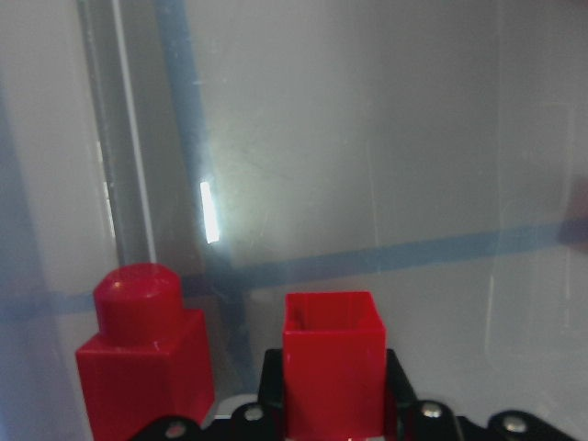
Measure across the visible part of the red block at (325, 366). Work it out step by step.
Real size ≈ 3.2 cm
Opposite edges: (282, 366), (387, 366)
Size in pixels = 387 − 282 = 105 px
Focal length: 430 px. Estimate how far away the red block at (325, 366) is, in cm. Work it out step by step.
Distance = focal length × real size ÷ size in pixels = 430 × 3.2 ÷ 105 = 13.1 cm
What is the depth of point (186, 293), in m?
0.164
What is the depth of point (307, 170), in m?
0.155
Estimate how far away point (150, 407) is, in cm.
13.3
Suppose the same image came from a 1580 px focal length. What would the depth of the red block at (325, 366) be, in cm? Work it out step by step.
Distance = focal length × real size ÷ size in pixels = 1580 × 3.2 ÷ 105 = 48.2 cm
